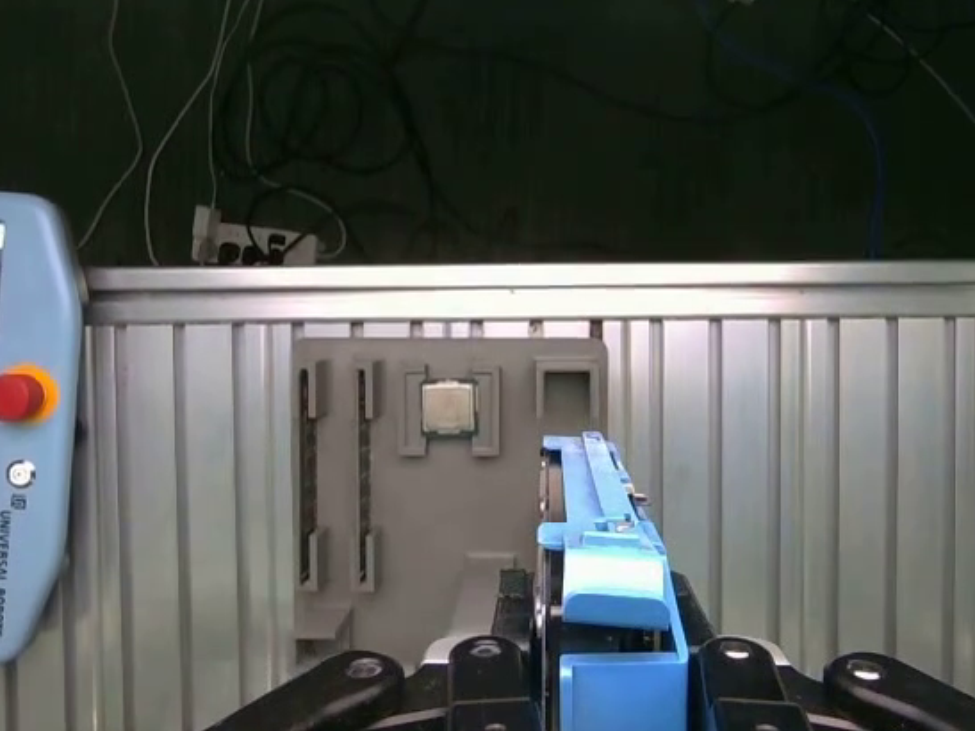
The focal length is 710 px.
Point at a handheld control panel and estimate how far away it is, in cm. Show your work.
Position in the image: (22, 446)
Edges: (32, 195), (32, 637)
Span in the image = 637 - 195 = 442 px
Real span ≈ 27.9 cm
Depth = focal length × real span / span in the image = 710 × 27.9 / 442 = 44.8 cm
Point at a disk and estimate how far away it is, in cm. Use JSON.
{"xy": [594, 500], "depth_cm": 17.3}
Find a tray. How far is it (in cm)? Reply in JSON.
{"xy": [453, 519], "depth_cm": 46.2}
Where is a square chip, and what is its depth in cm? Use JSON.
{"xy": [450, 409], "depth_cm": 44.9}
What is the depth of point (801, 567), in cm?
47.4
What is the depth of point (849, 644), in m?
0.48
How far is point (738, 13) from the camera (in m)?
1.29
